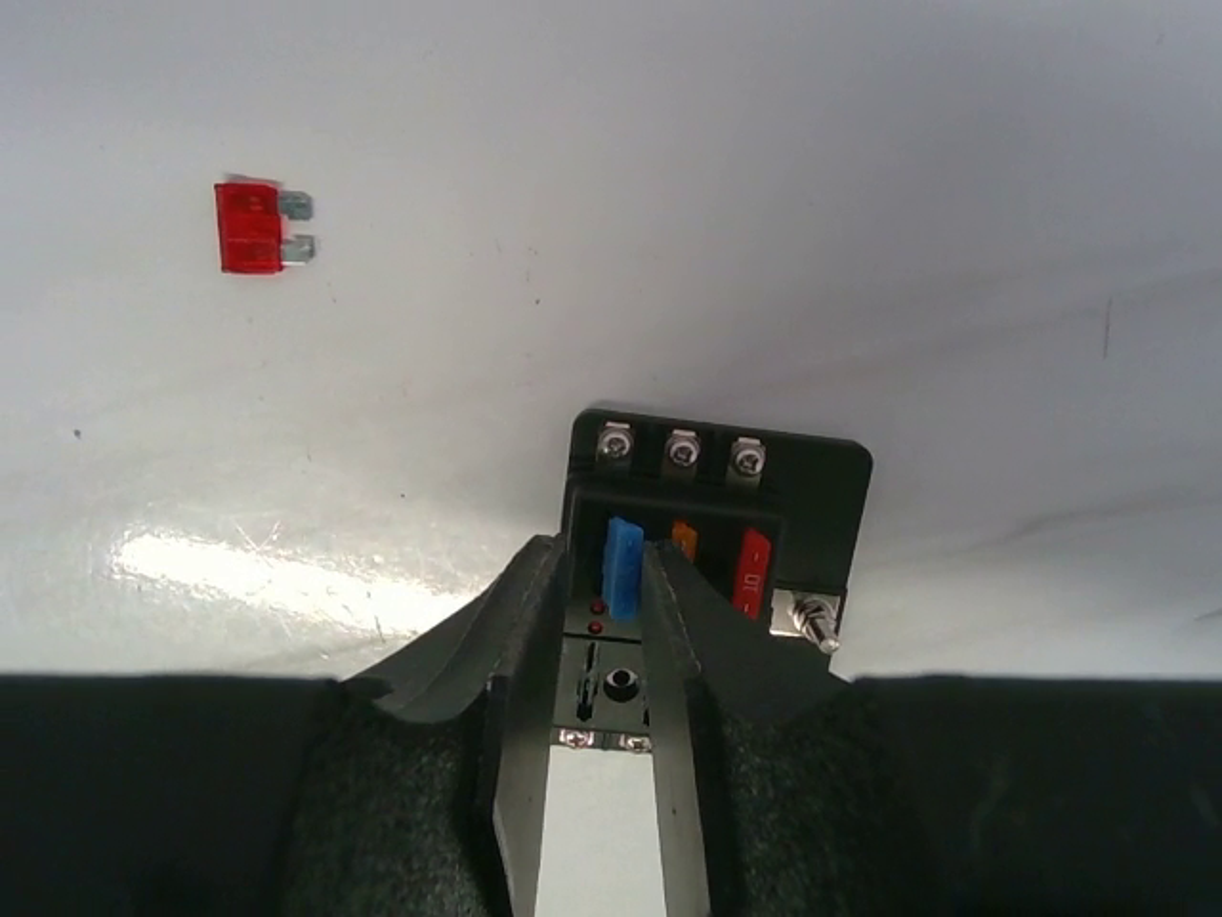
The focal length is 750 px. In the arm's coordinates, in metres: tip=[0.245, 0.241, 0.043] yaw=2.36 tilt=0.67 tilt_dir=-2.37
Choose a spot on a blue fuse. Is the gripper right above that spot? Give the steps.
Blue fuse: pixel (625, 539)
Going straight down, the gripper lands at: (590, 529)
Error right in the image ~ 0.007 m
Error up in the image ~ -0.001 m
Image right, in the arm's axes = (cos(yaw), sin(yaw)) = (cos(2.36), sin(2.36)) = (-0.710, 0.704)
Image up, in the arm's axes = (-sin(yaw), cos(yaw)) = (-0.704, -0.710)
Move = error right * image right + error up * image up = 0.007 * (-0.710, 0.704) + (-0.001) * (-0.704, -0.710) = (-0.004, 0.006) m
New position = tip + move = (0.245, 0.241) + (-0.004, 0.006) = (0.241, 0.247) m
Distance to move = sqrt((-0.004)**2 + 0.006**2) = 0.007 m
Lined up (within 0.02 m)? 0.007 < 0.02, so yes
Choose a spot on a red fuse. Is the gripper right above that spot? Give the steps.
Red fuse: pixel (252, 209)
Going straight down, the gripper lands at: (590, 529)
Error right in the image ~ -0.070 m
Error up in the image ~ 0.068 m
Image right, in the arm's axes = (cos(yaw), sin(yaw)) = (cos(2.36), sin(2.36)) = (-0.710, 0.704)
Image up, in the arm's axes = (-sin(yaw), cos(yaw)) = (-0.704, -0.710)
Move = error right * image right + error up * image up = -0.070 * (-0.710, 0.704) + 0.068 * (-0.704, -0.710) = (0.002, -0.098) m
New position = tip + move = (0.245, 0.241) + (0.002, -0.098) = (0.247, 0.143) m
Distance to move = sqrt(0.002**2 + (-0.098)**2) = 0.098 m
Lined up (within 0.02 m)? 0.098 >= 0.02, so no
